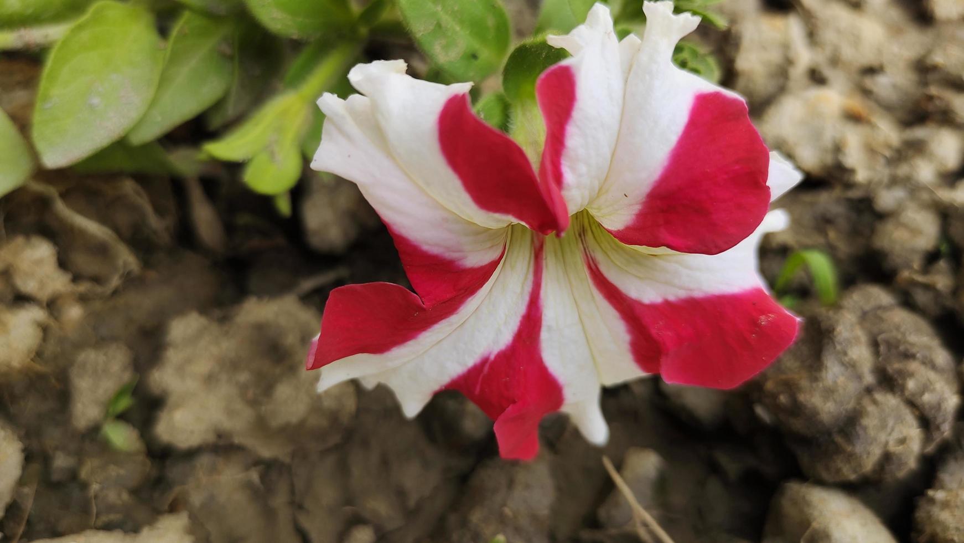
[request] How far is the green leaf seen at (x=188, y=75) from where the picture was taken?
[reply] It's about 15cm away.
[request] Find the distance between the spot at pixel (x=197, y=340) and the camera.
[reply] 16cm or so.
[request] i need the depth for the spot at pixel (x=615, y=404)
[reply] Depth: 17cm.
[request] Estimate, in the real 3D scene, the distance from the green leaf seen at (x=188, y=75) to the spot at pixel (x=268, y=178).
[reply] They're about 3cm apart.
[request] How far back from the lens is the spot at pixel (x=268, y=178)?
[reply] 14cm from the camera.
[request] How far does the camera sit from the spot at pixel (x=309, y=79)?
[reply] Its depth is about 15cm.
